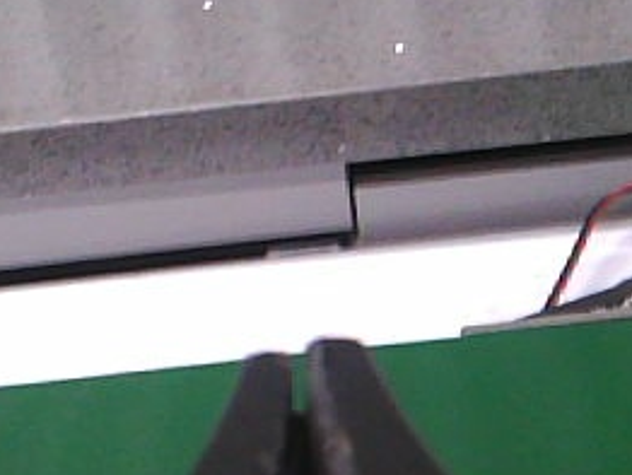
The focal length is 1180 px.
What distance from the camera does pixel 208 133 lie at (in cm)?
57.7

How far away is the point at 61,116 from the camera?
586 millimetres

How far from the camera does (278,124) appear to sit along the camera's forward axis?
1.883ft

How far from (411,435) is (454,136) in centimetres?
48.7

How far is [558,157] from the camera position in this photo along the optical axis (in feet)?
2.00

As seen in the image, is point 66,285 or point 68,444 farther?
point 66,285

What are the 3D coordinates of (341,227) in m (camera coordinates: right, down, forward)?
(0.013, -0.005, 0.631)

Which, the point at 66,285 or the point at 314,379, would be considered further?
the point at 66,285

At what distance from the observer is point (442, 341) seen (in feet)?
1.39

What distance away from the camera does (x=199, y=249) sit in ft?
2.10

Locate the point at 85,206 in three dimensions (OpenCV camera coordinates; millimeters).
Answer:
(-121, -16, 622)

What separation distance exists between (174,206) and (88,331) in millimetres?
80

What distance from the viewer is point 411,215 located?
0.62 meters

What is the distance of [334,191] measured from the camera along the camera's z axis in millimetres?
619

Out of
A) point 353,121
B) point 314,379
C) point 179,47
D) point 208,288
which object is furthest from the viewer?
point 179,47

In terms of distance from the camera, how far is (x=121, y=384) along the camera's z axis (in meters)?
0.43

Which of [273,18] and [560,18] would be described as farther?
[273,18]

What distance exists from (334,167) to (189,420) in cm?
23.2

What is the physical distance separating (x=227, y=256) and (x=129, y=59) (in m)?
0.12

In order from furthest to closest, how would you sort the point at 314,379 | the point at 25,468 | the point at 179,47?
the point at 179,47, the point at 25,468, the point at 314,379

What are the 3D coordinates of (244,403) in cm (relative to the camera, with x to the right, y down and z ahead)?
(-0.6, 1.4, 10.1)

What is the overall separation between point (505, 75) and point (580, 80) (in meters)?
0.04

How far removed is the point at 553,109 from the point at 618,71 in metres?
0.04
